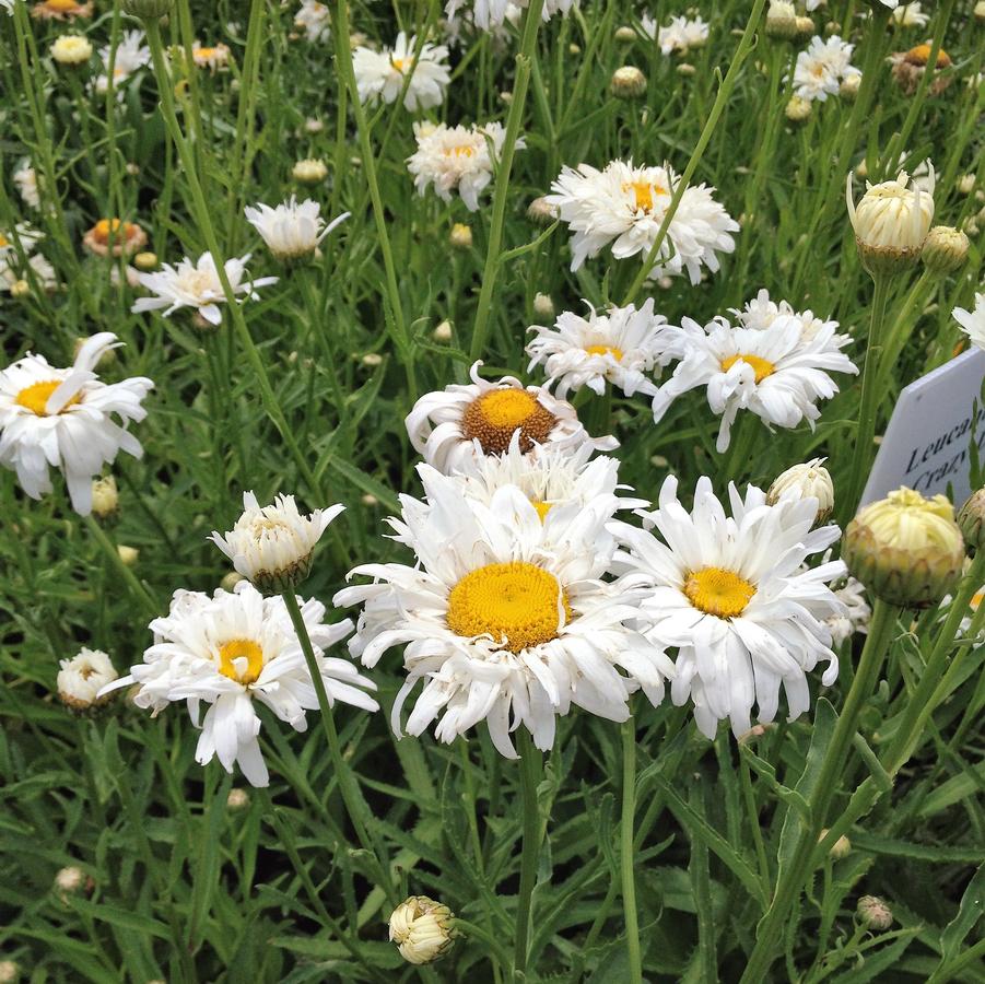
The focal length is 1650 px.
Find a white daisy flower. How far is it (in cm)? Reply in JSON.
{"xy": [505, 617], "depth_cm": 35.8}
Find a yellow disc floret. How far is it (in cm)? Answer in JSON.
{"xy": [508, 605], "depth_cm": 36.0}
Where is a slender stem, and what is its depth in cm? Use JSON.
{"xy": [867, 400], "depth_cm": 42.7}
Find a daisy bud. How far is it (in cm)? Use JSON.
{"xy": [274, 541], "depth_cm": 38.5}
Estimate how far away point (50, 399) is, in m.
0.47
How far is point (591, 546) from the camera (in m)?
0.36
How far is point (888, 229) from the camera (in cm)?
40.5
